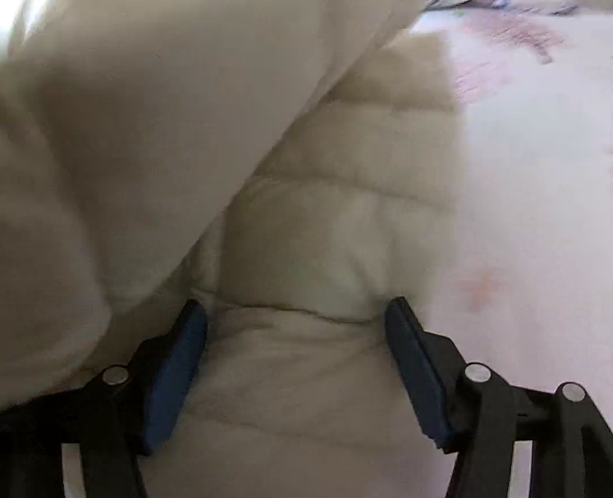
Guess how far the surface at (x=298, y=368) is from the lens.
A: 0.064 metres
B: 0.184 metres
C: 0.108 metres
C

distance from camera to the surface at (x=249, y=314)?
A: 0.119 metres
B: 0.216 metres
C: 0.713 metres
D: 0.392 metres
A

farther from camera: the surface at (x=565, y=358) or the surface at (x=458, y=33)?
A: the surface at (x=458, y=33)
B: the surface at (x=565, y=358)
A

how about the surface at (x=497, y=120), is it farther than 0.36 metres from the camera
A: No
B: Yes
A

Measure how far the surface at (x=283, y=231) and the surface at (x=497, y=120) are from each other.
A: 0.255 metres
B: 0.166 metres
B

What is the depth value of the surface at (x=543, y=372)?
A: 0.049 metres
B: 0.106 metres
B

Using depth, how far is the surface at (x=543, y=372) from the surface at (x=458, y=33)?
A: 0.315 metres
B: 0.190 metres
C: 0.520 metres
A

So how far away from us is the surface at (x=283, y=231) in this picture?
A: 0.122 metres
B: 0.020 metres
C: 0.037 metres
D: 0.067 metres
A

